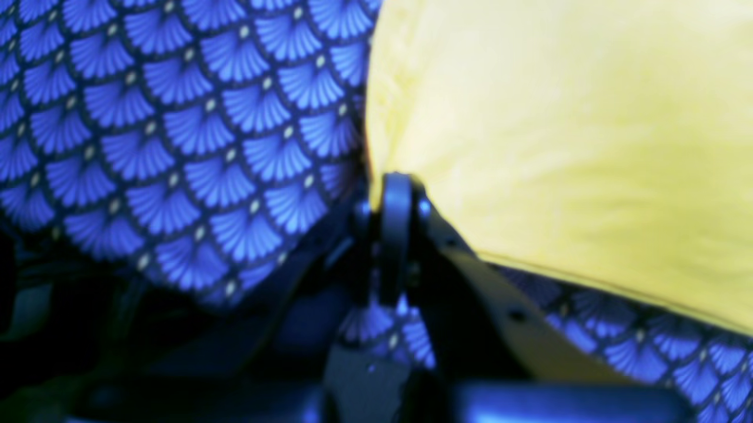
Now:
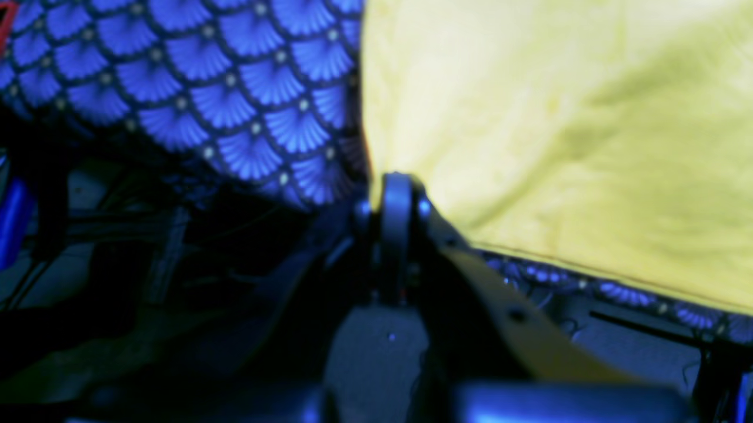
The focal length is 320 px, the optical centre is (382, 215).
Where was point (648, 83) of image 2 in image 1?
[618, 196]
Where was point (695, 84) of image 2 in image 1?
[666, 197]
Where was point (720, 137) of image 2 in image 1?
[691, 252]
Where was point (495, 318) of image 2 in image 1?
on the gripper
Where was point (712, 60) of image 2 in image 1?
[683, 173]
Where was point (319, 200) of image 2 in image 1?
hidden
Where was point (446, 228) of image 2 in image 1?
on the gripper
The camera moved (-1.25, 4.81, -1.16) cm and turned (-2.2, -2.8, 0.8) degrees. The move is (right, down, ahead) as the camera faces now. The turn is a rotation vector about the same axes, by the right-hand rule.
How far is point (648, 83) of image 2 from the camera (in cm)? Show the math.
Match in image 1: (618, 196)
Lens distortion: small
Corrected for the turn = (618, 196) rotated by (2.2, 2.8, -0.8) degrees = (644, 179)
Parallax in y = 179 − 83 = 96 px
Pixels from centre = 179 − 215 = -36 px
Depth = (focal length × move down − pixels from centre × move ahead) ÷ parallax = (320 × 4.81 − (-36) × (-1.16)) ÷ 96 = (1539.2 − 41.76) ÷ 96 = 1497.44 ÷ 96 = 15.6 cm
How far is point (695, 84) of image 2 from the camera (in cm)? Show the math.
Match in image 1: (666, 197)
Lens distortion: small
Corrected for the turn = (666, 197) rotated by (2.2, 2.8, -0.8) degrees = (696, 179)
Parallax in y = 179 − 84 = 95 px
Pixels from centre = 179 − 215 = -36 px
Depth = (focal length × move down − pixels from centre × move ahead) ÷ parallax = (320 × 4.81 − (-36) × (-1.16)) ÷ 95 = (1539.2 − 41.76) ÷ 95 = 1497.44 ÷ 95 = 15.8 cm
